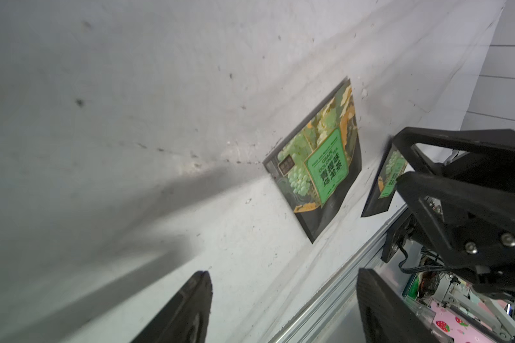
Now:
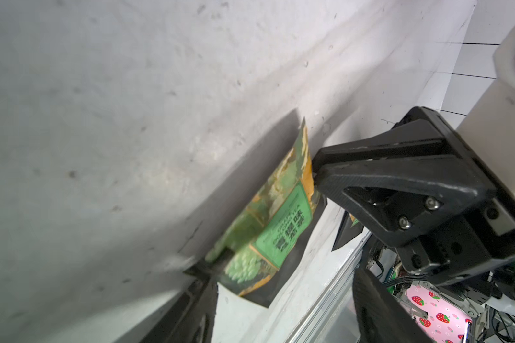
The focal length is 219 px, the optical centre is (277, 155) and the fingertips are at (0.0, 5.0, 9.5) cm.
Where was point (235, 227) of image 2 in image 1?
[295, 142]
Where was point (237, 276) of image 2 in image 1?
[294, 185]
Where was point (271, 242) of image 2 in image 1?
[317, 169]
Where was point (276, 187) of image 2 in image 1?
[322, 123]
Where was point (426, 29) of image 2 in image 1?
[450, 24]
